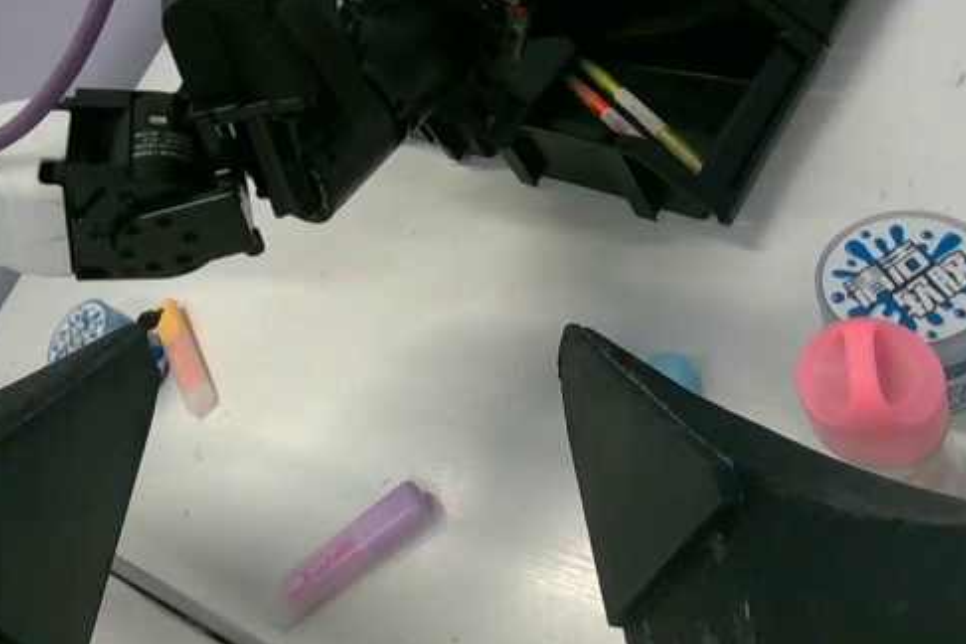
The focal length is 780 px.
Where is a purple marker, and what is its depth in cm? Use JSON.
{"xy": [362, 543], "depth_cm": 43.4}
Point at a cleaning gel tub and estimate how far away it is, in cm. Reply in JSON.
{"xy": [911, 283], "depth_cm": 30.3}
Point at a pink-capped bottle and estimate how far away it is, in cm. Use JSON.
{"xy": [869, 384], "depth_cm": 23.5}
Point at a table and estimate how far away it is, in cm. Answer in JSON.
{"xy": [527, 430], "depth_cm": 43.4}
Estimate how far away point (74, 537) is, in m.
0.11
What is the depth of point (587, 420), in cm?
13.0
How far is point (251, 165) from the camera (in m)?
0.33
